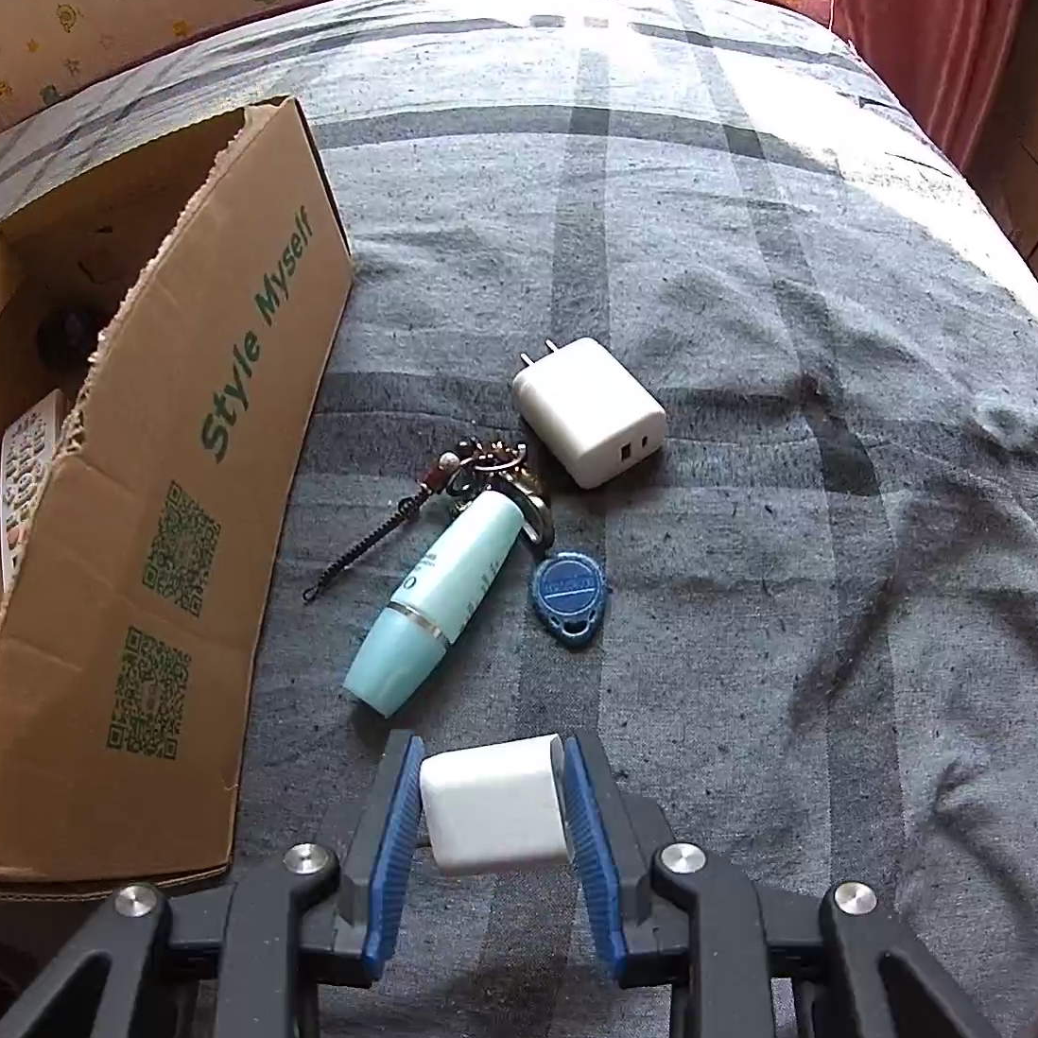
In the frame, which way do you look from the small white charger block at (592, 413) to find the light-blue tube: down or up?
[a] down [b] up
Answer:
[a]
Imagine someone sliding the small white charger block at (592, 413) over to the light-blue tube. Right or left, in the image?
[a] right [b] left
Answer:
[b]
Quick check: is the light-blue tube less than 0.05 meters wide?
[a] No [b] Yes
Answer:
[b]
